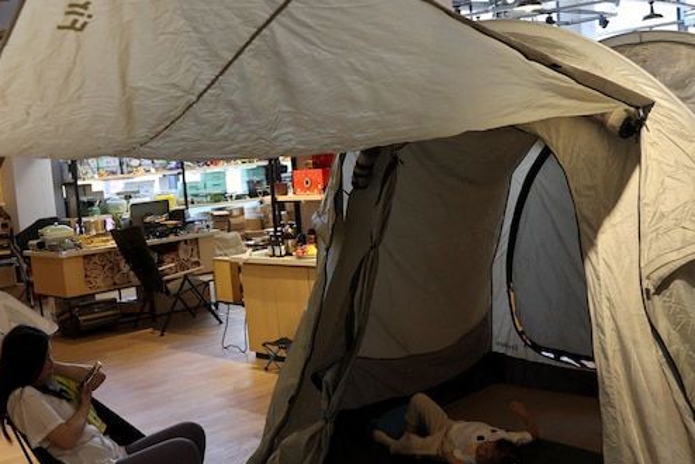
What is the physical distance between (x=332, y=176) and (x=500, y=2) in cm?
794

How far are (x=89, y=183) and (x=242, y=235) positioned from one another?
79.0 inches

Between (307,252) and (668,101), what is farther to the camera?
(307,252)

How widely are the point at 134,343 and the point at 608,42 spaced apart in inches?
185

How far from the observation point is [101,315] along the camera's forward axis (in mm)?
8342

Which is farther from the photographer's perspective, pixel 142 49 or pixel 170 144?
pixel 170 144

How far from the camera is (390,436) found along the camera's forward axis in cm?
436

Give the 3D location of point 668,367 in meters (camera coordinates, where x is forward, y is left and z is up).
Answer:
(2.73, -0.94, -0.40)

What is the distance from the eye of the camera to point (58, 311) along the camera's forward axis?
8511 mm

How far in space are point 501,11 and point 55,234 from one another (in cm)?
628

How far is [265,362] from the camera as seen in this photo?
21.8 feet

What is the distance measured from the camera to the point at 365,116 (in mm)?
2491

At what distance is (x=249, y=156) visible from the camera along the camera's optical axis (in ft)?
8.96

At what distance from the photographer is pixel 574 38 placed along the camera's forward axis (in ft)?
11.2

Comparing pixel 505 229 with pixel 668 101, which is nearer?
pixel 668 101

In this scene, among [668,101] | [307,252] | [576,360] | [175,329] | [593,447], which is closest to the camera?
[668,101]

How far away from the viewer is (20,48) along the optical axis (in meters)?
1.76

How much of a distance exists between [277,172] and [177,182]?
2636 millimetres

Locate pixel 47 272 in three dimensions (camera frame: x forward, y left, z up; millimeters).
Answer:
(8189, 2603, -350)

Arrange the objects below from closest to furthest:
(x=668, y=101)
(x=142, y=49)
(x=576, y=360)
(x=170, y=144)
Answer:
(x=142, y=49) → (x=170, y=144) → (x=668, y=101) → (x=576, y=360)

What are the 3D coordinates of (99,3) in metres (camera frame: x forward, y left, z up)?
(1.80, 0.46, 0.43)

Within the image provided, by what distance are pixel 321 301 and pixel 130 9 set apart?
2102 millimetres

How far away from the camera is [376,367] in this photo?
4635 millimetres
